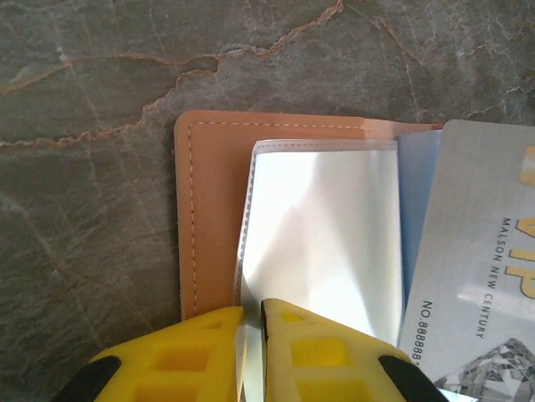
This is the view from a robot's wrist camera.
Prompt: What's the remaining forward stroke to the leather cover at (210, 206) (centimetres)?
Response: 1.0 centimetres

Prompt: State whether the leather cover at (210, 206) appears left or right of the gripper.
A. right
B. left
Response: B.

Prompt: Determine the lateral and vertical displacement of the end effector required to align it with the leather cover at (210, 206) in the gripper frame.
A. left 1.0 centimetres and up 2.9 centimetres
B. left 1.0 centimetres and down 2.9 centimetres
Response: A.

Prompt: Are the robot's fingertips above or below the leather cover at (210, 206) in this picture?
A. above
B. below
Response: B.

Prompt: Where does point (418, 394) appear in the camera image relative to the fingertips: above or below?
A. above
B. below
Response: B.

